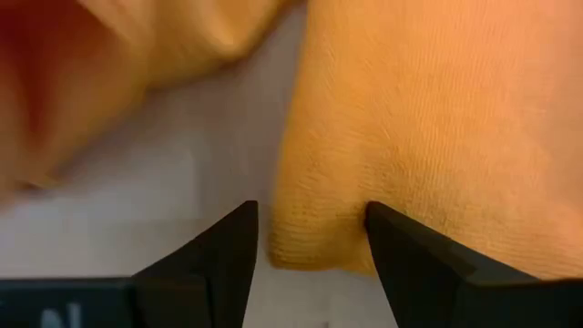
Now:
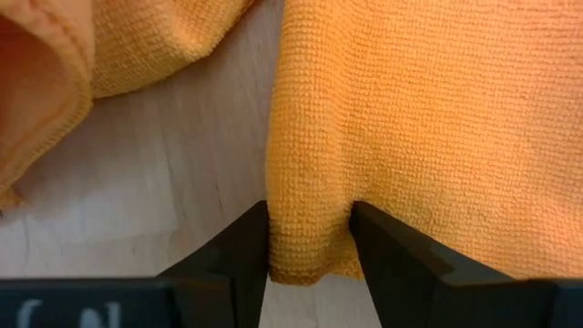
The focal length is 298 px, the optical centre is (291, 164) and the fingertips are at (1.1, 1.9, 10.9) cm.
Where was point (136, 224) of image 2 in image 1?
[160, 210]
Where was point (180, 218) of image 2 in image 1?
[202, 207]
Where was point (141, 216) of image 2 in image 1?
[166, 203]
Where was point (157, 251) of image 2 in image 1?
[176, 236]
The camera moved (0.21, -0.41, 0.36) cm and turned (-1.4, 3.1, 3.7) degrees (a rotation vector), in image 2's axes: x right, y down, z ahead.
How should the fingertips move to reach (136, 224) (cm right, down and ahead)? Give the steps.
Same point in image 1: (160, 210)
Lens distortion: small, but the point shifts too little to triangulate reliably
Estimated depth ≈ 11.3 cm
Right of the camera = (x - centre x) · depth / focal length = (136 - 291) · 11.3 / 298 = -5.9 cm
Down from the camera = (y - centre y) · depth / focal length = (224 - 164) · 11.3 / 298 = 2.3 cm
From the fingertips = (right, down, depth) - fingertips = (-5.9, 2.3, 11.3) - (1.1, 1.9, 10.9) = (-7.0, 0.4, 0.4) cm
Between the fingers? no
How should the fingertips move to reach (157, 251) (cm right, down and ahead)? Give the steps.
Same point in image 1: (176, 236)
Lens distortion: small
Corrected for the turn = (176, 236) rotated by (1.4, -3.1, -3.7) degrees = (163, 238)
Disparity in y = 238 - 251 = -13 px
Pixels from centre = 238 - 164 = 74 px
Depth = (focal length · move down - pixels from centre · move ahead) / disparity = (298 · (-0.41) - 74 · 0.36) / (-13) = (-122.18 - 26.64) / (-13) = -148.82 / (-13) = 11.4 cm
Right of the camera = (x - centre x) · depth / focal length = (157 - 291) · 11.4 / 298 = -5.1 cm
Down from the camera = (y - centre y) · depth / focal length = (251 - 164) · 11.4 / 298 = 3.3 cm
From the fingertips = (right, down, depth) - fingertips = (-5.1, 3.3, 11.4) - (1.1, 1.9, 10.9) = (-6.2, 1.4, 0.5) cm
Between the fingers? no
